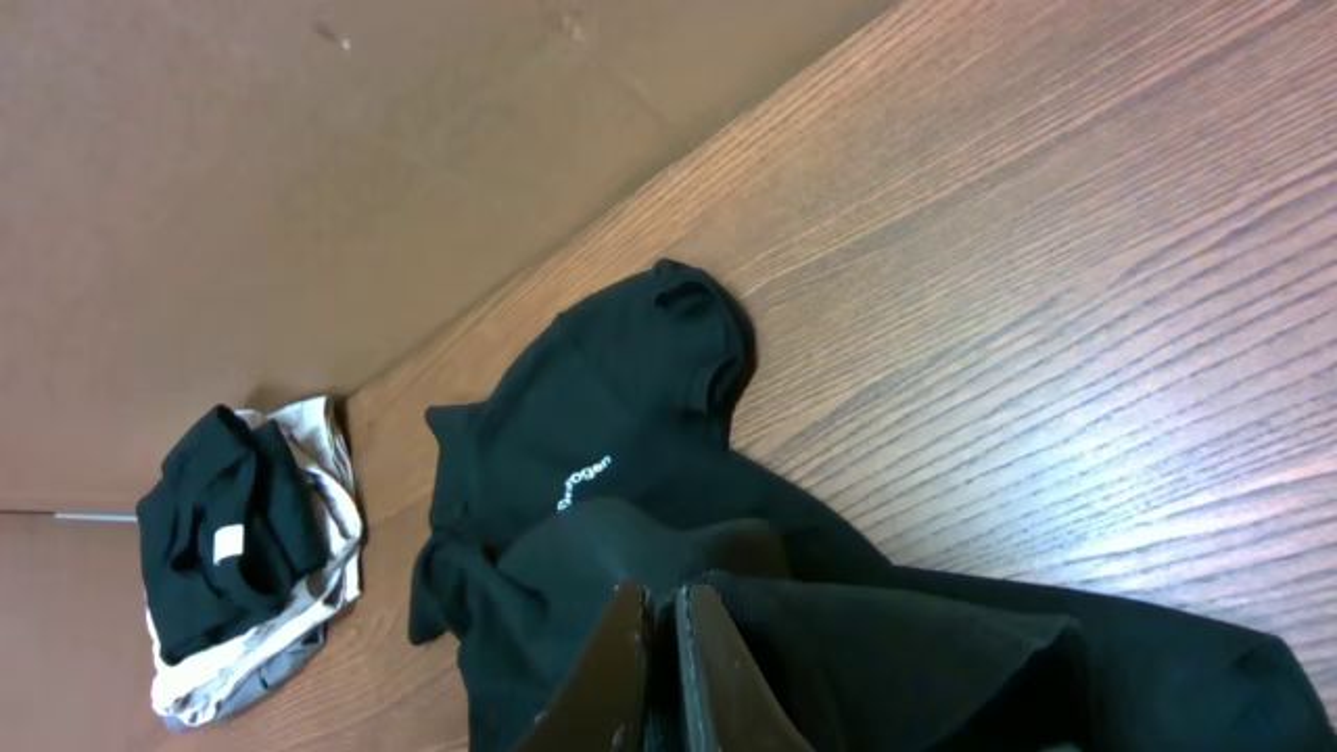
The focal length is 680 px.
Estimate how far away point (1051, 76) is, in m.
0.40
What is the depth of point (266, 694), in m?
0.67
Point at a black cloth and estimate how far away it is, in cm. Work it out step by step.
Position in the image: (235, 483)
Opposite edges: (194, 426), (250, 625)
Size in pixels = √((250 − 194)² + (625 − 426)²) = 207 px
Real size ≈ 19.5 cm
Depth = focal length × real size / size in pixels = 680 × 19.5 / 207 = 64.1 cm
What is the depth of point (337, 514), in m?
0.66
